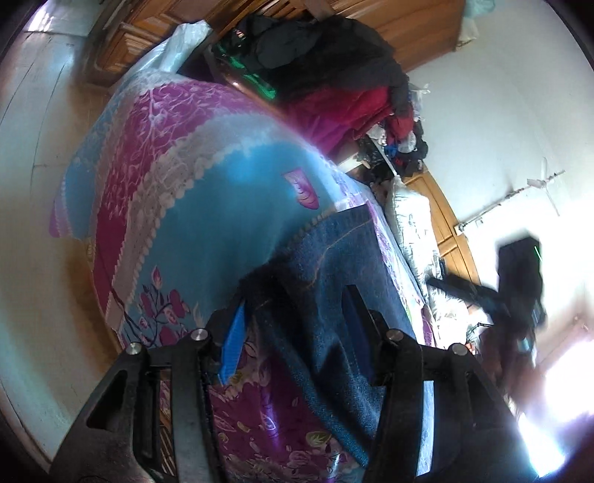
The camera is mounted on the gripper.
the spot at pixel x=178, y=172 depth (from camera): 134 millimetres.
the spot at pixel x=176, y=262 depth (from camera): 129 millimetres.
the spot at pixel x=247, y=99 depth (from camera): 203 millimetres.
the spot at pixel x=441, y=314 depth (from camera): 1218 millimetres.
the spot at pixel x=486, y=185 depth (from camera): 1401 millimetres.
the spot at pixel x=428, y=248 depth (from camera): 1288 millimetres.
